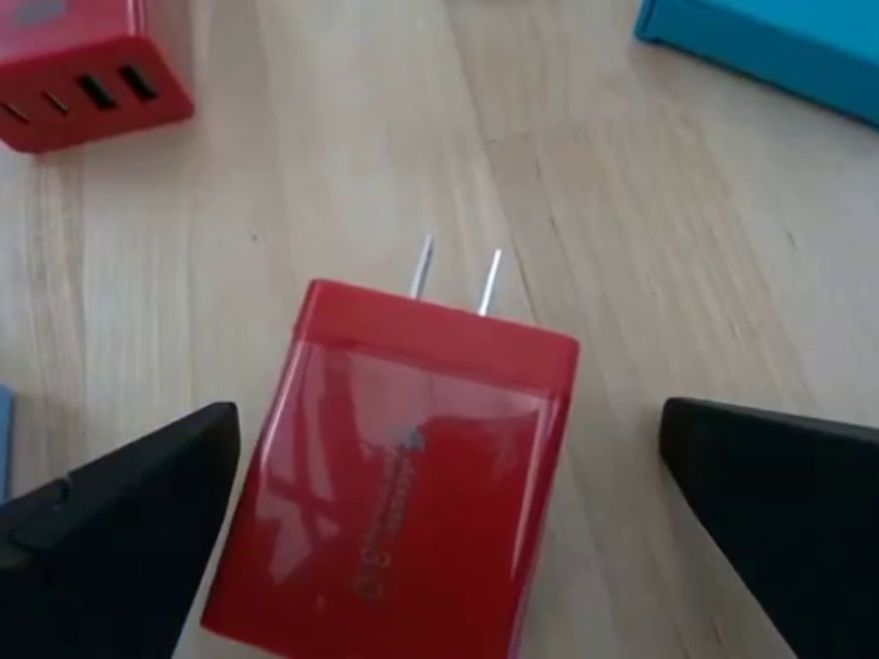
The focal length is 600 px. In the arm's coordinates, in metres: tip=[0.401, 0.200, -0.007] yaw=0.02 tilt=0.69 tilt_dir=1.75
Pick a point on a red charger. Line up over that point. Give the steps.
Red charger: at (396, 498)
Going straight down, the gripper lands at: (460, 428)
Offset right in the image ≈ -0.009 m
Offset up in the image ≈ -0.013 m
Image right, in the arm's axes = (cos(yaw), sin(yaw)) = (cos(0.02), sin(0.02)) = (1.000, 0.020)
Image up, in the arm's axes = (-sin(yaw), cos(yaw)) = (-0.020, 1.000)
Move = offset right · image right + offset up · image up = -0.009 · (1.000, 0.020) + (-0.013) · (-0.020, 1.000) = (-0.009, -0.013) m
New position = tip + move = (0.401, 0.200) + (-0.009, -0.013) = (0.392, 0.187) m
Distance to move = √((-0.009)² + (-0.013)²) = 0.016 m
Lined up before the move (within 0.02 m)? 0.016 < 0.02, so yes
